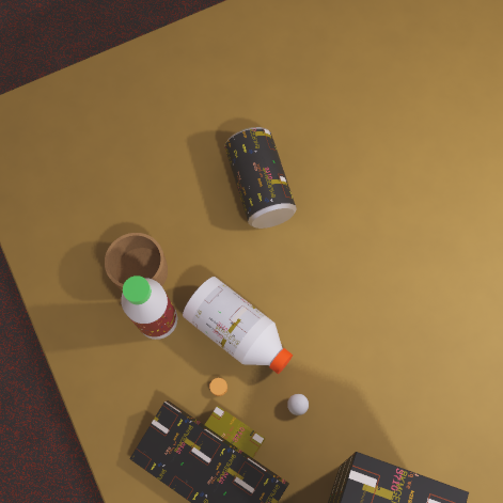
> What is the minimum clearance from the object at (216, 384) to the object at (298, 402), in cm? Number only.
7.8
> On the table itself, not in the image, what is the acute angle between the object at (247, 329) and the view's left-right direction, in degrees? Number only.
39
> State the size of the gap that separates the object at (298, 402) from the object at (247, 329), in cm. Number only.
3.2
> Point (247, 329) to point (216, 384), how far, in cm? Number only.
8.9
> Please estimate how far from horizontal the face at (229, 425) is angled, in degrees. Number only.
0
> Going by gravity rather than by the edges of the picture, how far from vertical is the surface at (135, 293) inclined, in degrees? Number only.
90
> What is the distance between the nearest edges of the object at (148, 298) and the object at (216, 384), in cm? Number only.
8.4
